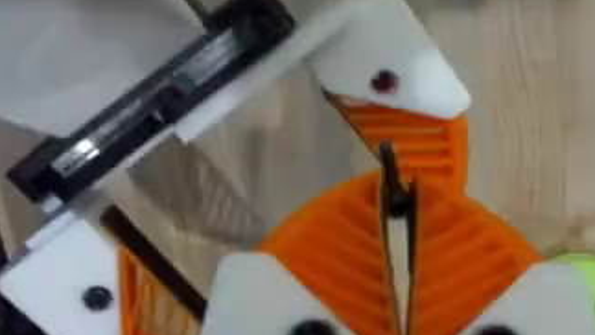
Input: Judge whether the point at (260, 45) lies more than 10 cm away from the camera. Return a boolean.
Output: True
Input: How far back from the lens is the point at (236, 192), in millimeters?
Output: 435 mm
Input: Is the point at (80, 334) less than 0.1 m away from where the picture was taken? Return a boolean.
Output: False
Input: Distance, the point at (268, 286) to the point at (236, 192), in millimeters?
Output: 282 mm
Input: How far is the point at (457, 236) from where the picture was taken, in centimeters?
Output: 16.8 cm
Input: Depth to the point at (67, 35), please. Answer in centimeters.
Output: 17.6 cm
